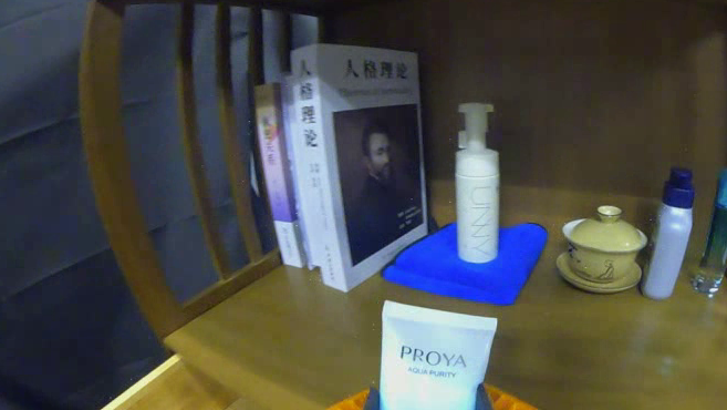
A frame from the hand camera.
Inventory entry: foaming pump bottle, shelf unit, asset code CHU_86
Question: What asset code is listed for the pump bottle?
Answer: CHU_86

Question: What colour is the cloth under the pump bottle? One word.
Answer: Blue

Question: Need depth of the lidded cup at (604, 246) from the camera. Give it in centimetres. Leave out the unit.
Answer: 25.4

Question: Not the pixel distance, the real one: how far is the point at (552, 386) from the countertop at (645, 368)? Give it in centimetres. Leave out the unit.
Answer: 7.4

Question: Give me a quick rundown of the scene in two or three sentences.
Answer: A wooden surface with a slatted left side holds a few upright books, a pump bottle standing on a folded cloth, a lidded cup on a saucer, and a couple of bottles at the right edge. A PROYA tube is at the bottom centre, apparently held by the gripper. Dark fabric hangs behind the slats on the left.

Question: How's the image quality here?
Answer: It's a bit soft and grainy, with fairly dim lighting, but the large text is readable.

